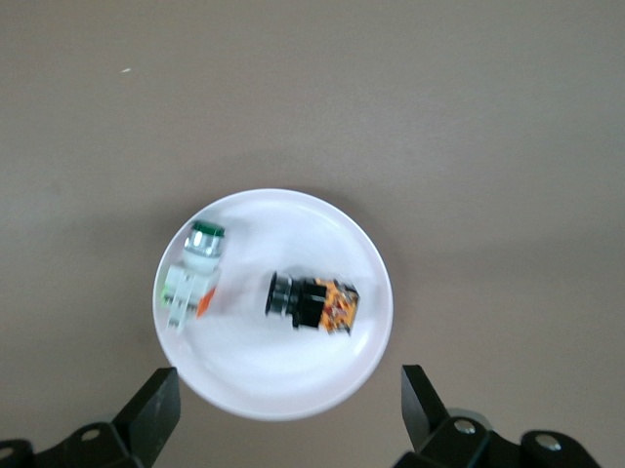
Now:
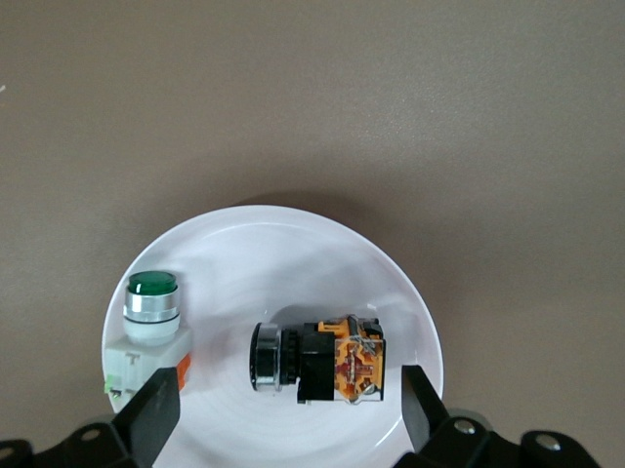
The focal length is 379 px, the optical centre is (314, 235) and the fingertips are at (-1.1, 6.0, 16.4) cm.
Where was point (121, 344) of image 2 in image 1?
[181, 265]
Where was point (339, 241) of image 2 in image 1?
[340, 227]
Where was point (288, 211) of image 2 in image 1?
[311, 199]
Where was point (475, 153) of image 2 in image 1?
[437, 190]
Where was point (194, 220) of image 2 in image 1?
[246, 193]
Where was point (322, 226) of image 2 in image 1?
[332, 215]
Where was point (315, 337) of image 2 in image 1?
[314, 286]
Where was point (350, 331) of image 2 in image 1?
[336, 287]
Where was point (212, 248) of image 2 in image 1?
[251, 214]
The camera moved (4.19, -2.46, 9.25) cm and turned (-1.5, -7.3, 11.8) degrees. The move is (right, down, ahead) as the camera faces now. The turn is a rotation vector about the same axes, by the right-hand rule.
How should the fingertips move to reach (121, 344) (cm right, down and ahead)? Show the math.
Match in image 1: (181, 265)
Lens distortion: small
With the camera's turn undone = (181, 265) rotated by (1.5, 7.3, -11.8) degrees = (241, 275)
Shift in x = 241 - 121 = 120 px
Pixels from centre = 241 - 314 = -73 px
Depth = (focal length * move right - pixels from centre * move ahead) / shift = (379 * 4.19 - (-73) * 9.25) / 120 = (1588.01 - (-675.25)) / 120 = 2263.26 / 120 = 18.9 cm
Right of the camera ≈ -9.8 cm
Down from the camera ≈ 5.5 cm
From the fingertips = (right, down, depth) - fingertips = (-9.8, 5.5, 18.9) - (-1.1, 6.0, 16.4) = (-8.7, -0.5, 2.5) cm
Would closing now pinch that exact spot? no
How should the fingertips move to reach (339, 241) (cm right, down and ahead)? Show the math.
Match in image 1: (340, 227)
Lens distortion: small
With the camera's turn undone = (340, 227) rotated by (1.5, 7.3, -11.8) degrees = (386, 207)
Shift in x = 386 - 339 = 47 px
Pixels from centre = 386 - 314 = 72 px
Depth = (focal length * move right - pixels from centre * move ahead) / shift = (379 * 4.19 - 72 * 9.25) / 47 = (1588.01 - 666) / 47 = 922.01 / 47 = 19.6 cm
Right of the camera = (x - centre x) * depth / focal length = (339 - 314) * 19.6 / 379 = 1.3 cm
Down from the camera = (y - centre y) * depth / focal length = (241 - 235) * 19.6 / 379 = 0.3 cm
From the fingertips = (right, down, depth) - fingertips = (1.3, 0.3, 19.6) - (-1.1, 6.0, 16.4) = (2.4, -5.7, 3.2) cm
Would closing now pinch that exact spot? no
